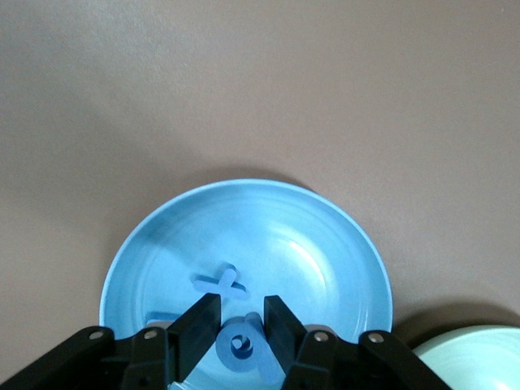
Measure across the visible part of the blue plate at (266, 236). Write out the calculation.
True size: about 17.2 cm
Edge pixels: (115, 257), (381, 261)
Size in the image = sqrt((381 - 115)^2 + (261 - 257)^2) = 266 px
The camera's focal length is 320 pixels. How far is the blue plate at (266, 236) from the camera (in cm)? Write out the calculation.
Distance = focal length * true size / size in the image = 320 * 17.2 / 266 = 20.7 cm
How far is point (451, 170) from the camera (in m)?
0.230
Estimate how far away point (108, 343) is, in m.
0.105
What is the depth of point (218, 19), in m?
0.204
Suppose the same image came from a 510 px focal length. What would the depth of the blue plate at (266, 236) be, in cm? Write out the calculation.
Distance = focal length * true size / size in the image = 510 * 17.2 / 266 = 33.0 cm
